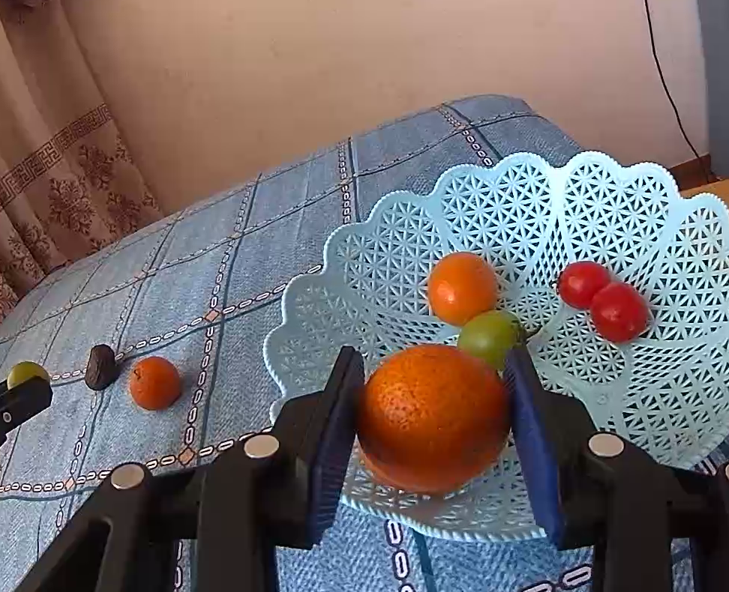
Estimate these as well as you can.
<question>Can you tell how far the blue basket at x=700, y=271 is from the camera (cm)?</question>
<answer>17 cm.</answer>
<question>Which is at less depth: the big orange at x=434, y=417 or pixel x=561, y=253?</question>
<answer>The big orange at x=434, y=417.</answer>
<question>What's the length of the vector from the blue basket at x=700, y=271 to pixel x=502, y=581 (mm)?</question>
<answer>158 mm.</answer>
